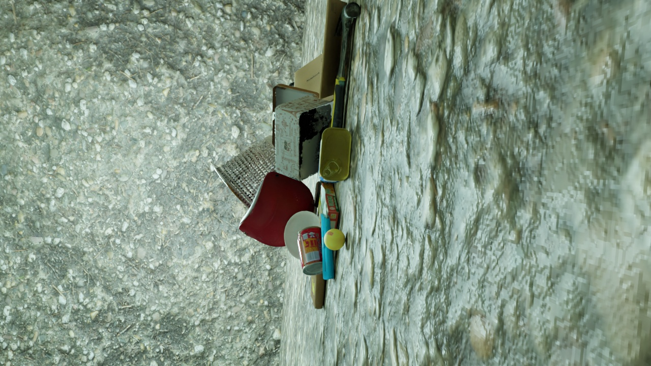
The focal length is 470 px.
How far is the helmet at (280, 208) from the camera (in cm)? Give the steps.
Opposite edges: (297, 180), (262, 243)
Real size: about 19.4 cm
Apparent size = sqrt((297 - 262)^2 + (243 - 180)^2) = 72 px
Depth = focal length * real size / apparent size = 470 * 19.4 / 72 = 126.6 cm
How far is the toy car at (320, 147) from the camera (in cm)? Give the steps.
Opposite edges: (321, 138), (330, 182)
Real size: about 10.2 cm
Apparent size = sqrt((330 - 321)^2 + (182 - 138)^2) = 45 px
Depth = focal length * real size / apparent size = 470 * 10.2 / 45 = 106.5 cm
